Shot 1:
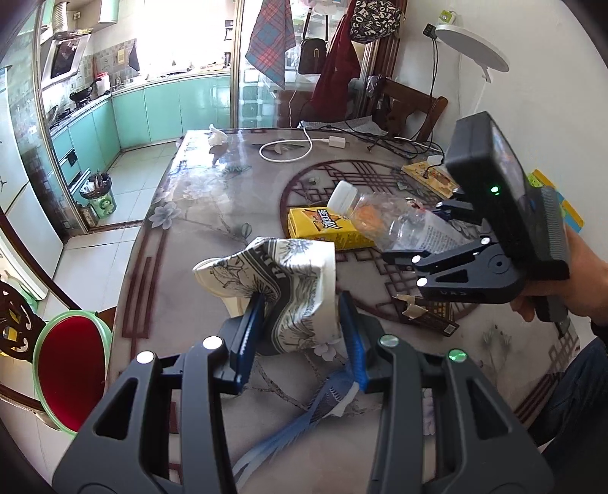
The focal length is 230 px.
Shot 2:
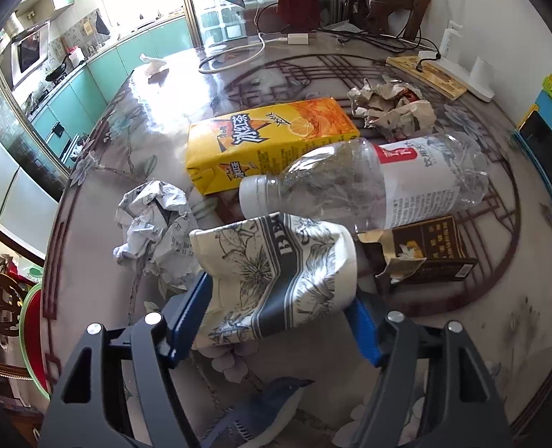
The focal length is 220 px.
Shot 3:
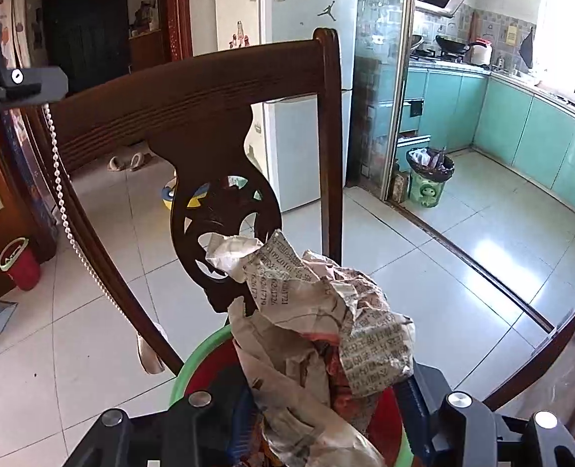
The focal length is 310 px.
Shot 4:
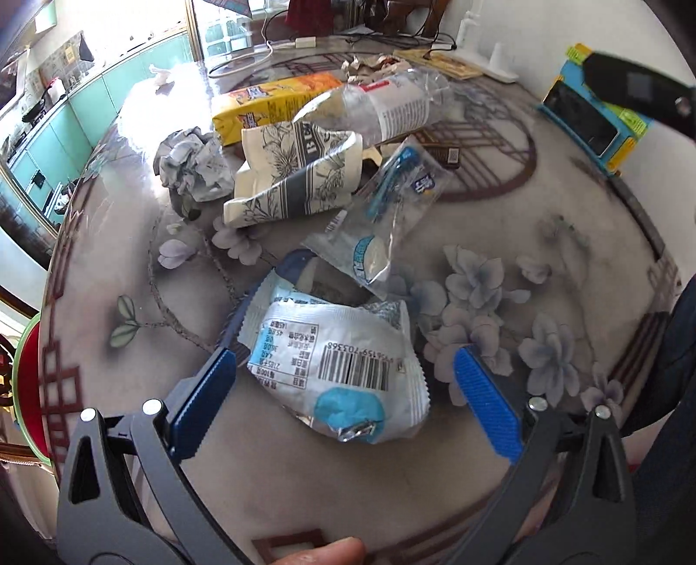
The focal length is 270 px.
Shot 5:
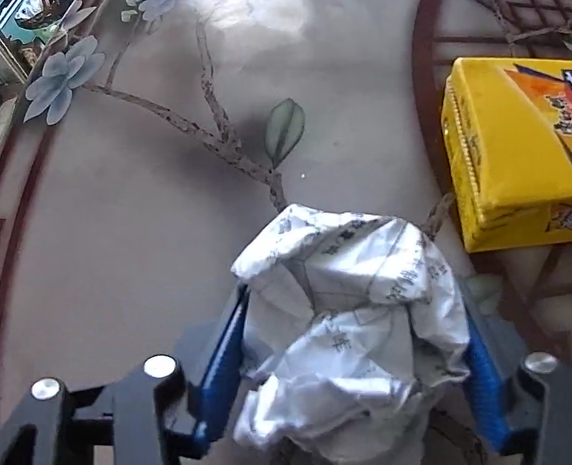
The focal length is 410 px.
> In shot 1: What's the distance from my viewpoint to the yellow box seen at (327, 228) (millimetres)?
The camera is 308 millimeters from the yellow box seen at (327, 228).
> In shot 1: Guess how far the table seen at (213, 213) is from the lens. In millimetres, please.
The depth is 359 millimeters.
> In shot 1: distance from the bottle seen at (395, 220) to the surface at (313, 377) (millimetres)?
174 millimeters
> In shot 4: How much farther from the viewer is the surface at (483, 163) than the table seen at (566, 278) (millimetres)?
Just about 59 millimeters.
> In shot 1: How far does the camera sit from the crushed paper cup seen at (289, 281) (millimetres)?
Approximately 107 millimeters.
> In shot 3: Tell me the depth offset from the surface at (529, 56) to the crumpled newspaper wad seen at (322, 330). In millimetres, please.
Something like -1683 millimeters.
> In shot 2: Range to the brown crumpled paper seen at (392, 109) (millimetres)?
It's 155 millimeters away.
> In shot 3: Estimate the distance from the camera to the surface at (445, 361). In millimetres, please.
That's 918 millimeters.
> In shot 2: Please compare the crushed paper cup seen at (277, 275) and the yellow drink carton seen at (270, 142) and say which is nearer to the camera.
The crushed paper cup, I think.
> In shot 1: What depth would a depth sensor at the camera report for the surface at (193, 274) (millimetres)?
Roughly 276 millimeters.
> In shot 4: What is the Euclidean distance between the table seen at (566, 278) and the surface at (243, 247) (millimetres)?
About 251 millimeters.
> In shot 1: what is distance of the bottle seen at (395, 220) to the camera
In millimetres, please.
The camera is 198 millimeters from the bottle seen at (395, 220).
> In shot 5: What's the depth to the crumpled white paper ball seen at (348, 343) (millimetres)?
I'd say 84 millimeters.
